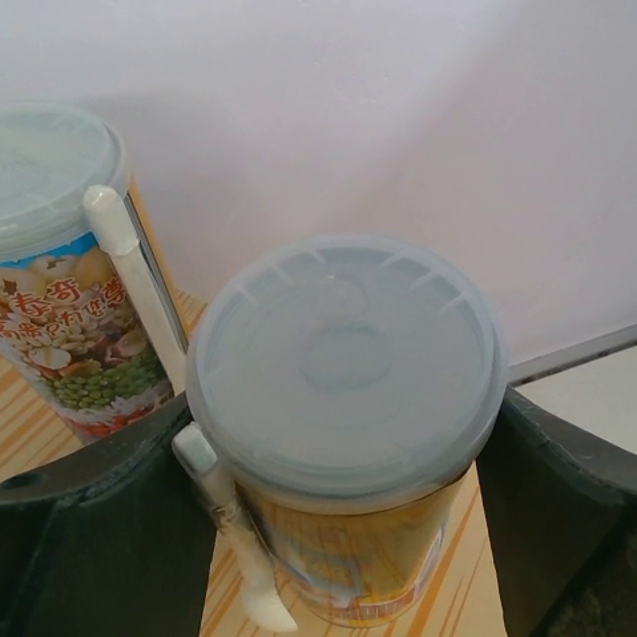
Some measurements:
Q: Give your best guess for how wide the grey translucent lid @ (347, 371) is.
a: 2 cm b: 4 cm c: 6 cm d: 1 cm
A: c
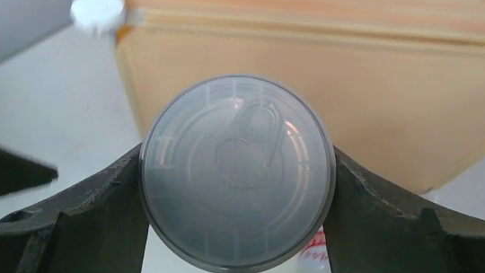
Q: Give your best guess for how wide the grey lid @ (237, 156) is.
a: 13 cm b: 6 cm c: 9 cm d: 4 cm
A: b
